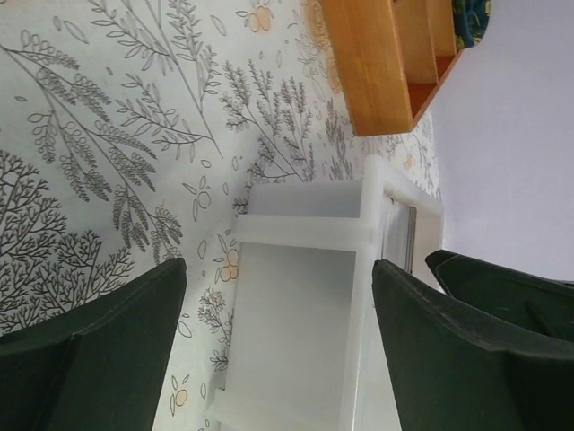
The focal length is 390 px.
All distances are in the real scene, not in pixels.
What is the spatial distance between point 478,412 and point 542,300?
0.366ft

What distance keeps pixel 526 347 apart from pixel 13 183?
0.144 metres

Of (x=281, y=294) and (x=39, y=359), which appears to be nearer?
(x=39, y=359)

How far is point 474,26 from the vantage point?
40.3 centimetres

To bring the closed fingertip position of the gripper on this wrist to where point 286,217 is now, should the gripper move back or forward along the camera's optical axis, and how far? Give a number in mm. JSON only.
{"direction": "forward", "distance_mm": 36}

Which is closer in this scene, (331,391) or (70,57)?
(70,57)

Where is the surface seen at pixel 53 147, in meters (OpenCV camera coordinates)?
(-0.080, -0.023, 0.131)

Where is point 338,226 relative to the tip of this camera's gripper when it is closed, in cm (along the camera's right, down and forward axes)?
(2.5, -1.5, 1.8)

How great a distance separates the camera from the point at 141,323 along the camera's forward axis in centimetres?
10.4

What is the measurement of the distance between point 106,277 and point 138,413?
0.062 metres

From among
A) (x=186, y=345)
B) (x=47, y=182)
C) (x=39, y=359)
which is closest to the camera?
(x=39, y=359)

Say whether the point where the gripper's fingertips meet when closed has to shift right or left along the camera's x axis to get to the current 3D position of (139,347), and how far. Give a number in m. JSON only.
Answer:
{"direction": "left", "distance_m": 0.037}

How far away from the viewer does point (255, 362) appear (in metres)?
0.195

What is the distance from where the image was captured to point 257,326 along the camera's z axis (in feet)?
0.649

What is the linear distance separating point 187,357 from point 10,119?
122mm

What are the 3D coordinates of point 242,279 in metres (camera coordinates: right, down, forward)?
(-0.024, 0.035, 0.208)

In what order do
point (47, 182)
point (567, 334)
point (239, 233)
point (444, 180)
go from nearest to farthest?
point (47, 182)
point (567, 334)
point (239, 233)
point (444, 180)

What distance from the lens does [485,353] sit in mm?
67

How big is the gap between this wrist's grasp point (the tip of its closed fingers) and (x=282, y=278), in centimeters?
4.6

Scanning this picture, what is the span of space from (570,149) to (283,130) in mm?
422

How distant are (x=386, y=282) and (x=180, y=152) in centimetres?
10.7

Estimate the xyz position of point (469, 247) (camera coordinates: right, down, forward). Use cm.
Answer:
(29.3, 5.1, 61.8)

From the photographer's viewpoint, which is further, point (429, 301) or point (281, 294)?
point (281, 294)

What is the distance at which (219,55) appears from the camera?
0.634 feet

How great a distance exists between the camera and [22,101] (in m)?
0.123

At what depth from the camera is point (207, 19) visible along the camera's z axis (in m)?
0.186

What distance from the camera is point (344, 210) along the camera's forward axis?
6.99 inches
